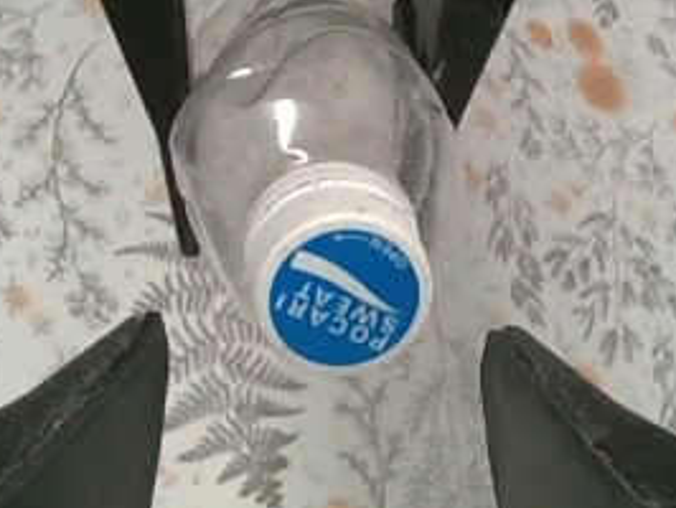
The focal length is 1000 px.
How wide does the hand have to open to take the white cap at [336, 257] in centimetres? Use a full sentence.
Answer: A grasp on the white cap at [336, 257] requires a jaw opening of about 3 cm.
